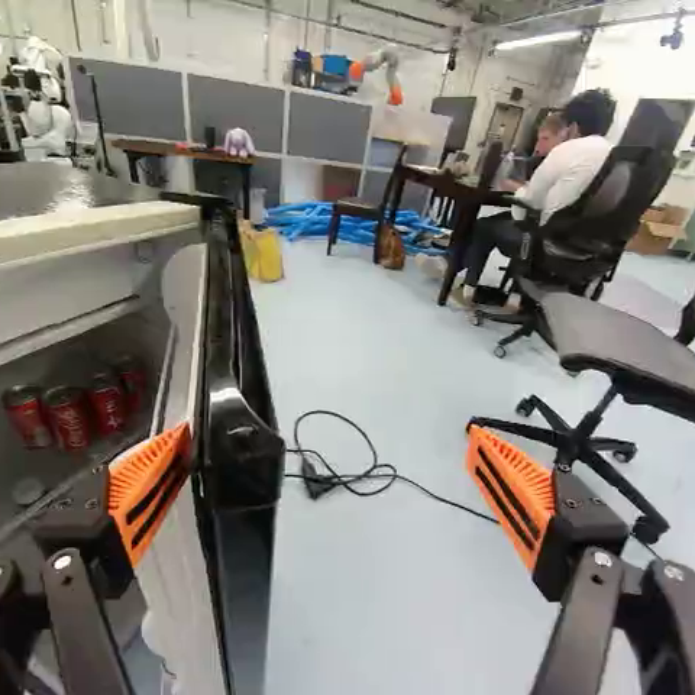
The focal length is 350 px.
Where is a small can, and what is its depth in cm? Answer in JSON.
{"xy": [22, 404], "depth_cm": 53.2}
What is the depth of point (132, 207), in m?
0.426
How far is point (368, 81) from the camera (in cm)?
352.7
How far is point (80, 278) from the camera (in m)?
0.452
